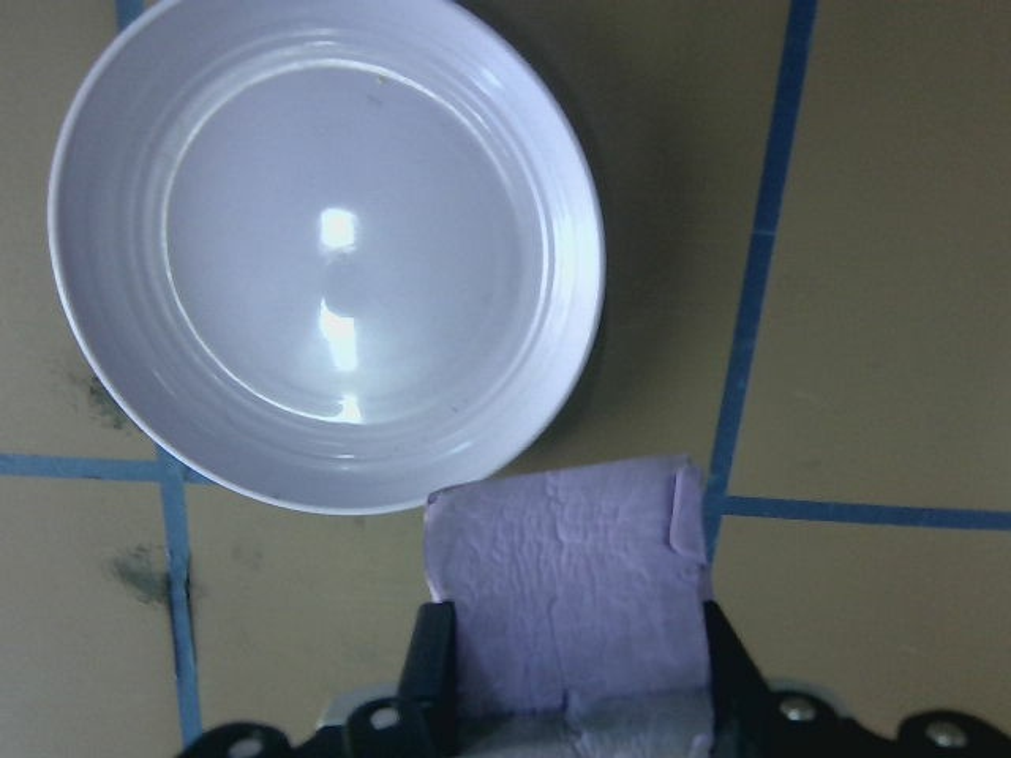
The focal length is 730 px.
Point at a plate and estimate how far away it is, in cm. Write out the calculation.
Position in the image: (327, 237)
Edge pixels: (52, 257), (602, 257)
Span in the image = 602 − 52 = 550 px
True span ≈ 19.7 cm
Depth = focal length × true span ÷ span in the image = 730 × 19.7 ÷ 550 = 26.1 cm
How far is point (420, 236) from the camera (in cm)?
28.3
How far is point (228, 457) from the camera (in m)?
0.29
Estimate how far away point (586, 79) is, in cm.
26.9
